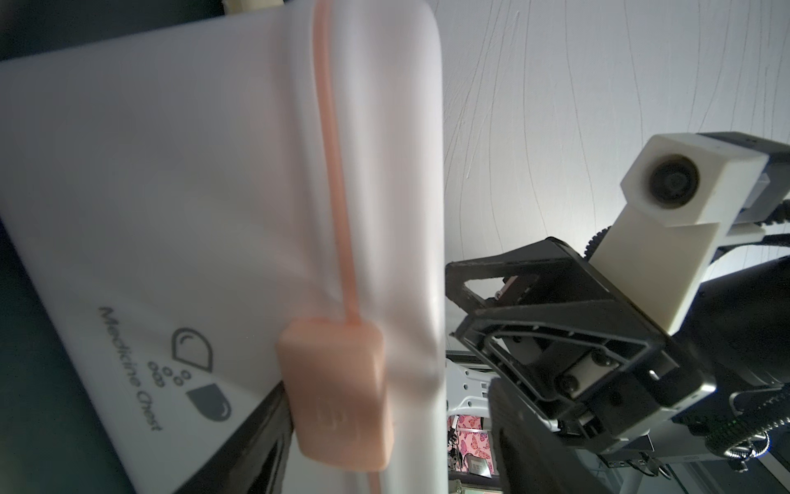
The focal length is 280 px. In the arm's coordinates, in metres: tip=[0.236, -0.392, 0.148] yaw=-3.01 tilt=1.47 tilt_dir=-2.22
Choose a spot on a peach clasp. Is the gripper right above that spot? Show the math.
Peach clasp: at (338, 385)
Where the gripper would land: (163, 391)
Error right in the image ~ -0.021 m (measured parallel to the ground, though from here the point appears right of the landing spot)
Error up in the image ~ 0.006 m
Image right, in the arm's axes = (cos(yaw), sin(yaw)) = (cos(-3.01), sin(-3.01)) = (-0.991, -0.131)
Image up, in the arm's axes = (-sin(yaw), cos(yaw)) = (0.131, -0.991)
Move = error right * image right + error up * image up = -0.021 * (-0.991, -0.131) + 0.006 * (0.131, -0.991) = (0.022, -0.003) m
Target = tip + move = (0.236, -0.392) + (0.022, -0.003) = (0.258, -0.395) m
Distance to move = sqrt(0.022**2 + (-0.003)**2) = 0.022 m
Lined up (within 0.02 m)? 0.022 >= 0.02, so no
